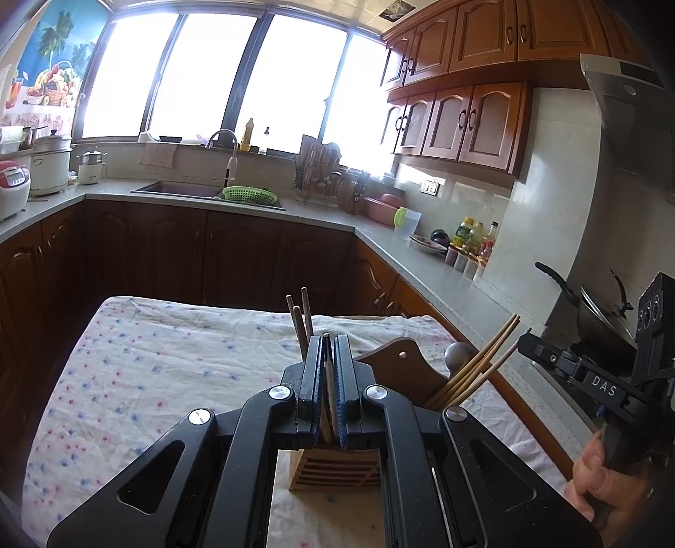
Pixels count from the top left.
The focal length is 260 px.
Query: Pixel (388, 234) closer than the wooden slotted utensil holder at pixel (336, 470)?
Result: No.
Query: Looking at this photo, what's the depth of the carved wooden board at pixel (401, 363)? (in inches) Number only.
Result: 8.5
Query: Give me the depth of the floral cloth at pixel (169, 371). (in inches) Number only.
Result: 12.1
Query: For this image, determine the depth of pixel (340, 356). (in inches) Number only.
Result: 4.0
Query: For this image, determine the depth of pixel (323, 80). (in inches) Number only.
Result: 59.8
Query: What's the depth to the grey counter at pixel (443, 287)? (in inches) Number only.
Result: 30.6
